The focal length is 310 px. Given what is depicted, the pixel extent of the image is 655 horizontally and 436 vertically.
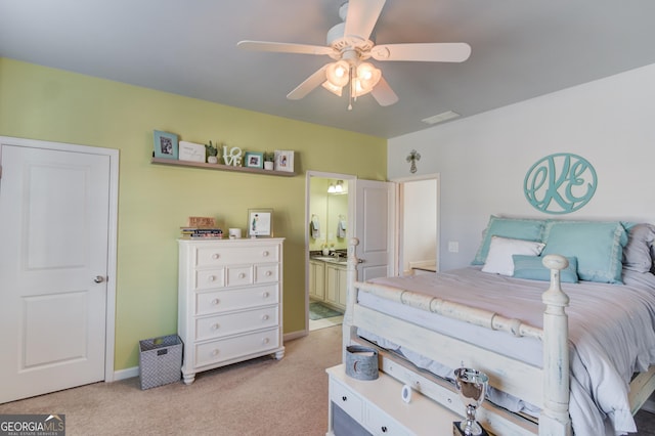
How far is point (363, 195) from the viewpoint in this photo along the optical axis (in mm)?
4246

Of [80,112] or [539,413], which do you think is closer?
[539,413]

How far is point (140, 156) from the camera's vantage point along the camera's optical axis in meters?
2.84

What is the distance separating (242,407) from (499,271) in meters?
2.27

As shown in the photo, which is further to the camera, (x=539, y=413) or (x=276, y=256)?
(x=276, y=256)

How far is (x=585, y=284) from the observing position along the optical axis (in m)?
2.13

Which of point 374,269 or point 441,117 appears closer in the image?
point 441,117

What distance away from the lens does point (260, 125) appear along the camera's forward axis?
3.50 meters

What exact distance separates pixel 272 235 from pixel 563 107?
300 cm

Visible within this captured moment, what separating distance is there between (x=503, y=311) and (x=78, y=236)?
10.2 feet

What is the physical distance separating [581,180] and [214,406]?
3.52 metres

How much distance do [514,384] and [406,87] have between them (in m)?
2.38

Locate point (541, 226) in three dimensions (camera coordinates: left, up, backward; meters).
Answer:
(-1.85, -0.07, -2.69)

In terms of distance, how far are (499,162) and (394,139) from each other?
1.58 m

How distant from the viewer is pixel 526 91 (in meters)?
2.85

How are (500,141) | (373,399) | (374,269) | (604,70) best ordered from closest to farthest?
(373,399)
(604,70)
(500,141)
(374,269)

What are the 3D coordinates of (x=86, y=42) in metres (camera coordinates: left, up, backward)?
(1.65, 1.20, -2.14)

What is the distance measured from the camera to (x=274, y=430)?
6.71 feet

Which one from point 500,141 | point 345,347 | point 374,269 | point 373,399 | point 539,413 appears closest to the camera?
point 539,413

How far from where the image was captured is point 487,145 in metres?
3.39

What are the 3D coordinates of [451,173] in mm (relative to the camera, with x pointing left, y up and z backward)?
(-1487, 532, -3734)

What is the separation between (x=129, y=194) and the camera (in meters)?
2.79

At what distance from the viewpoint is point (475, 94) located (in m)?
2.92
